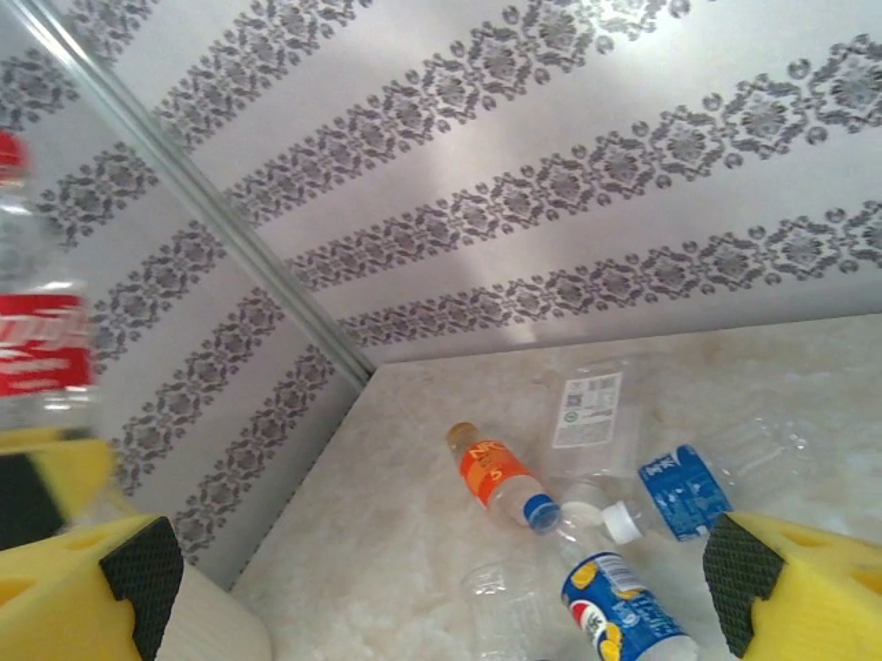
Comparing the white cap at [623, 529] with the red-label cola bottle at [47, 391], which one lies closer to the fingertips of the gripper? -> red-label cola bottle
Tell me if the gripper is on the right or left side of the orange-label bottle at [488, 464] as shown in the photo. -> left
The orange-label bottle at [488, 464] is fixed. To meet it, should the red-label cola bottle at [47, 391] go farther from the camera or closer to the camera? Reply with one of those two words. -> farther
